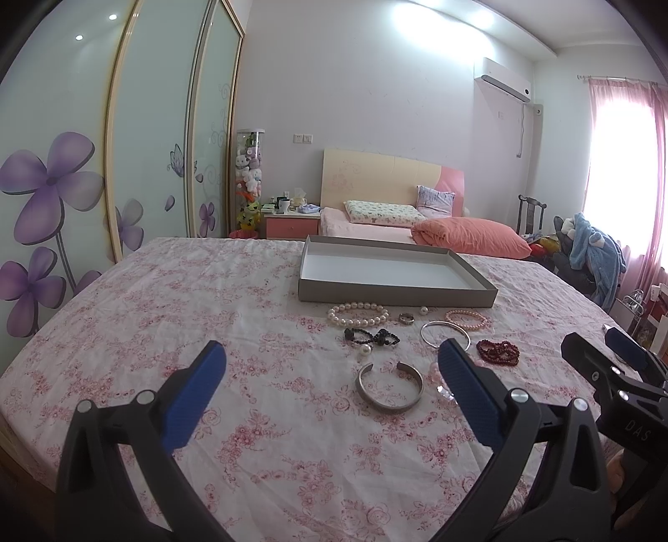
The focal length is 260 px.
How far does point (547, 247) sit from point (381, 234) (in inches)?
66.29

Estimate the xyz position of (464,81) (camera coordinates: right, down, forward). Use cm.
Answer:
(143.3, -208.2, 193.2)

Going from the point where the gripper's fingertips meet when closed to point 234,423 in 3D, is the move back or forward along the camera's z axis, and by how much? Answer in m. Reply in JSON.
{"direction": "forward", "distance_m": 0.042}

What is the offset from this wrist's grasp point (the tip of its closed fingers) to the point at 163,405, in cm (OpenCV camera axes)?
(-5.2, 0.6, -7.2)

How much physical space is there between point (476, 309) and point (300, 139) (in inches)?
88.34

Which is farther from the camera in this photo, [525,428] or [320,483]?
[320,483]

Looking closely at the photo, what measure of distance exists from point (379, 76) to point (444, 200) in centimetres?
140.6

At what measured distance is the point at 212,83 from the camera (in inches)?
53.37

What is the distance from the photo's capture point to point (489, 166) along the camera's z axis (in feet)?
7.76

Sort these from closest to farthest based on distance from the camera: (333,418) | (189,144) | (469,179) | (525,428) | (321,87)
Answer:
(525,428), (333,418), (189,144), (321,87), (469,179)

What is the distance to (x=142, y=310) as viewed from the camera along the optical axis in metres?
0.28

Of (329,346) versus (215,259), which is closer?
(329,346)

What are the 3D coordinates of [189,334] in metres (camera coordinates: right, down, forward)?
(-0.169, 0.074, 0.262)

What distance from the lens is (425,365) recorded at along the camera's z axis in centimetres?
25.8

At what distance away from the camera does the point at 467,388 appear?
0.258 feet

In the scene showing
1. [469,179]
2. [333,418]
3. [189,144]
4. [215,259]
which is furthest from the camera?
[469,179]

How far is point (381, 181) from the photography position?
90.18 inches

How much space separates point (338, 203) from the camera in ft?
7.67

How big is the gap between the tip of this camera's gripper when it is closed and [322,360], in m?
0.14

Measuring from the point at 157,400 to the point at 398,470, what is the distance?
0.17 meters

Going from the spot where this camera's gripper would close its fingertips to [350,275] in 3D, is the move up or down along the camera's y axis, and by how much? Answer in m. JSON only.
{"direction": "up", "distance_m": 0.029}

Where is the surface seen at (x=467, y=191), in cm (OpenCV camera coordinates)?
(150.3, -89.2, 247.9)

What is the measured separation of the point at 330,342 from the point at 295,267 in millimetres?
212

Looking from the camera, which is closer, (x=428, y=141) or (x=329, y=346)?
(x=329, y=346)

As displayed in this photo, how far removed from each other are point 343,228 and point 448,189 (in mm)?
1340

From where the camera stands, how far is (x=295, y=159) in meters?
2.21

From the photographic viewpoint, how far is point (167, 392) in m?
0.06
